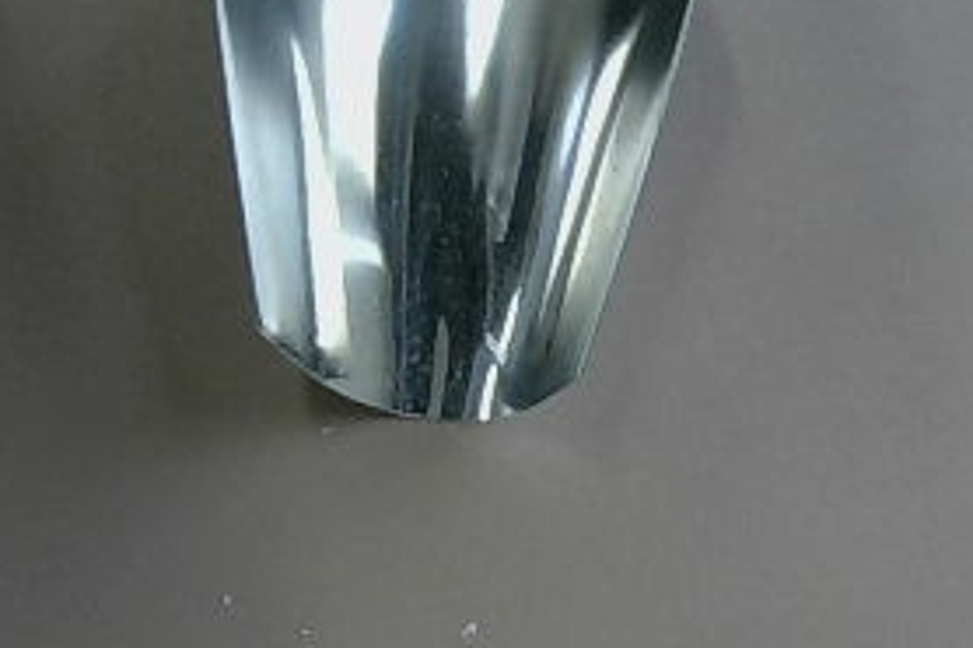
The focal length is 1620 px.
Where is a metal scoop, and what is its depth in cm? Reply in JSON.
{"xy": [456, 29], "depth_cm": 33.2}
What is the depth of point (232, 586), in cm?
35.6
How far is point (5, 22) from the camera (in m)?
0.353
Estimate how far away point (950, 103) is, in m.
0.360
